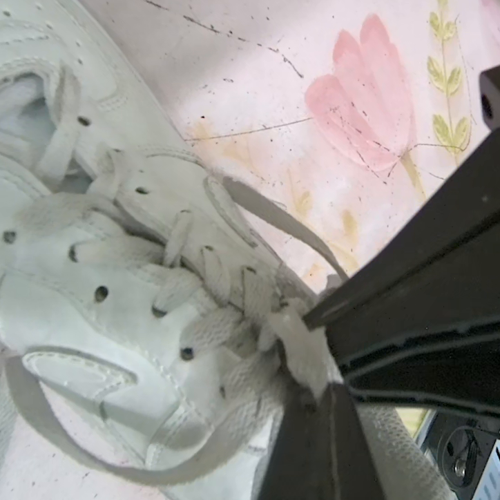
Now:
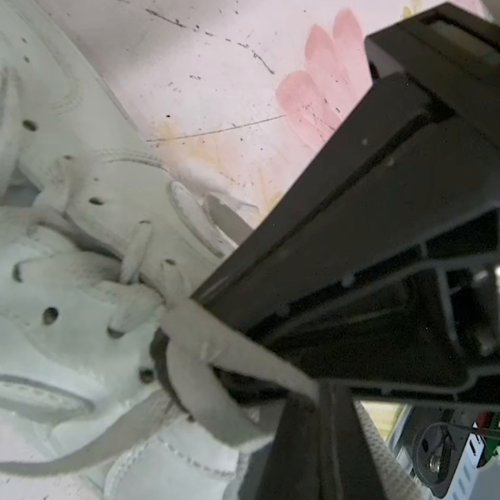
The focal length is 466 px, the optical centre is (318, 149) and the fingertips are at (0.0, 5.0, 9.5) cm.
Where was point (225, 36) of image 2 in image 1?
[256, 41]
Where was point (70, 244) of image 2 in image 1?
[119, 229]
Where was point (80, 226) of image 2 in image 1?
[128, 212]
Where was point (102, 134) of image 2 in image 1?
[145, 131]
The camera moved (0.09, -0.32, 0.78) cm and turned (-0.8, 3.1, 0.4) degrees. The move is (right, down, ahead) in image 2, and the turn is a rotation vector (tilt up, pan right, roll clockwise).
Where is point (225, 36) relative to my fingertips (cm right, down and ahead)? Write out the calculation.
Match in image 1: (256, 41)
Lens distortion: small
With the camera's turn undone = (256, 41) rotated by (0.8, -3.1, -0.4) degrees = (229, 34)
Disparity in x = 229 - 225 = 4 px, too small to triangulate
Depth ≈ 25.4 cm
Right of the camera ≈ -5.1 cm
Down from the camera ≈ -5.8 cm
From the fingertips = (right, down, depth) - fingertips = (-5.1, -5.8, 25.4) - (0.0, 5.0, 9.5) = (-5.1, -10.8, 15.9) cm
If I closed now, would that point be between the fingertips? no
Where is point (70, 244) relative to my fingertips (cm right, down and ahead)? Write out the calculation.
Match in image 1: (119, 229)
Lens distortion: small
With the camera's turn undone = (119, 229) rotated by (0.8, -3.1, -0.4) degrees = (90, 226)
Disparity in x = 90 - 70 = 20 px
Pixels from centre = 90 - 318 = -228 px
Depth = (focal length · move right - pixels from centre · move ahead) / disparity = (466 · 0.09 - (-228) · 0.78) / 20 = (41.94 - (-177.84)) / 20 = 219.78 / 20 = 11.0 cm
Right of the camera = (x - centre x) · depth / focal length = (70 - 318) · 11.0 / 466 = -5.9 cm
Down from the camera = (y - centre y) · depth / focal length = (244 - 149) · 11.0 / 466 = 2.2 cm
From the fingertips = (right, down, depth) - fingertips = (-5.9, 2.2, 11.0) - (0.0, 5.0, 9.5) = (-5.9, -2.8, 1.5) cm
If I closed now, would that point be between the fingertips? no
